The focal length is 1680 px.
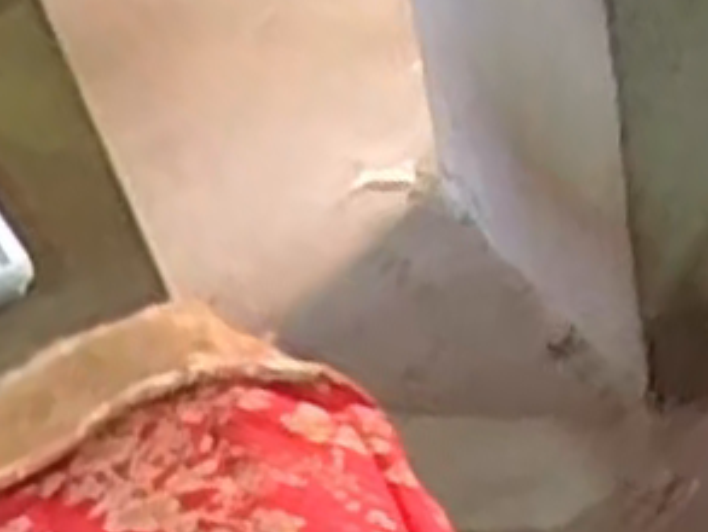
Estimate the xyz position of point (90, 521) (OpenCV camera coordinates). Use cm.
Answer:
(-7.2, 7.1, 47.6)

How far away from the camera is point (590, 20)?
123.5cm

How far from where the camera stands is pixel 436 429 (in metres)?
1.464

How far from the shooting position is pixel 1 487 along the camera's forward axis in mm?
489

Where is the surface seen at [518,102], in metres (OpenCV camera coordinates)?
(0.134, -0.132, 1.364)

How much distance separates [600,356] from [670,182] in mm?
300

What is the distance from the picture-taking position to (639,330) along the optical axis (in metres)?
1.506

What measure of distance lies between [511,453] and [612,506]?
0.498ft

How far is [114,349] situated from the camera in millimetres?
520

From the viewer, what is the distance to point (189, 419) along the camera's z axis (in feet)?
1.640

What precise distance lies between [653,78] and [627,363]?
1.325 feet

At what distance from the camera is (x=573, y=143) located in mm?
1364

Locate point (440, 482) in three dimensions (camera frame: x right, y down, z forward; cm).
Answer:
(7.7, 19.1, 148.3)

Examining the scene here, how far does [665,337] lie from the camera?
1.498m

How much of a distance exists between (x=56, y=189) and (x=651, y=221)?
85.1 centimetres

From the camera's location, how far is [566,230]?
58.37 inches
